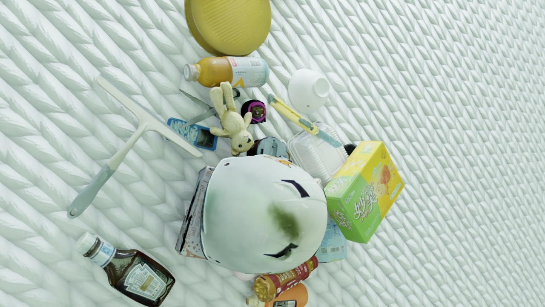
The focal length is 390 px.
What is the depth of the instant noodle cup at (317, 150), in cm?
98.9
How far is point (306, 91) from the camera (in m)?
0.955
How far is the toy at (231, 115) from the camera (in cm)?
82.5
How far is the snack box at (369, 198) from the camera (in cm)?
96.5
